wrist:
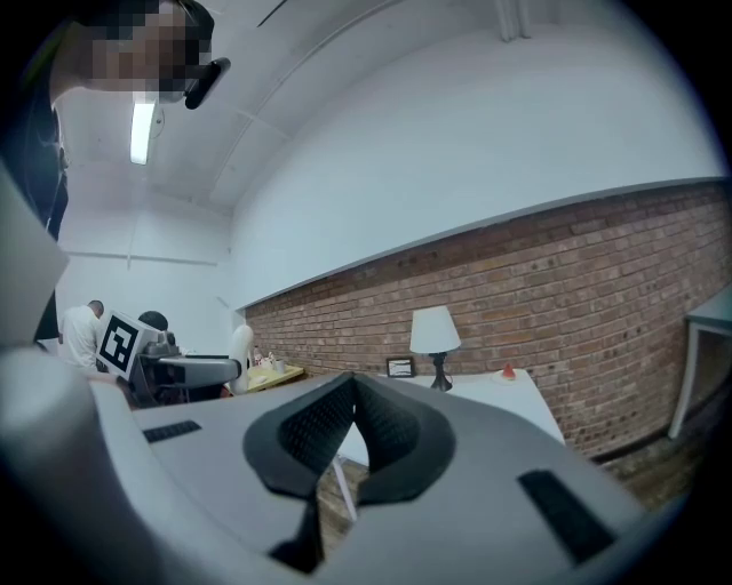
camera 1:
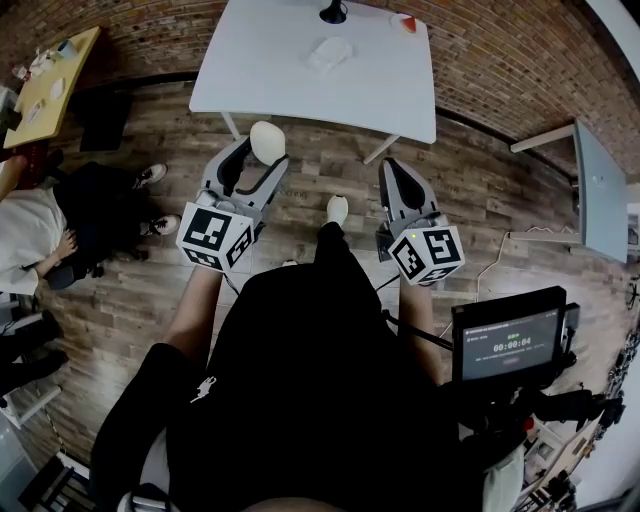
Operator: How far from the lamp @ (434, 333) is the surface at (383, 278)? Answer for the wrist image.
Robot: About 18.1 in apart.
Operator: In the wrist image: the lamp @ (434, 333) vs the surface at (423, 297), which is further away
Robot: I'd go with the surface at (423, 297).
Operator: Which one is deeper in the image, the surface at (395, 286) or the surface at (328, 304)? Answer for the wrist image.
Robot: The surface at (328, 304) is the more distant one.
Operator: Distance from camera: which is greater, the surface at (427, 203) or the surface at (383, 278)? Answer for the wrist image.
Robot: That's the surface at (383, 278).
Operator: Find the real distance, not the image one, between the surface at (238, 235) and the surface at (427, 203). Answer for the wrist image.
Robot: Looks like 93.1 in.
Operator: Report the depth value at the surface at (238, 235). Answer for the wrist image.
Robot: I'd estimate 77.2 in.
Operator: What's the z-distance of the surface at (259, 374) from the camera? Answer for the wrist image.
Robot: Depth: 47.1 in.
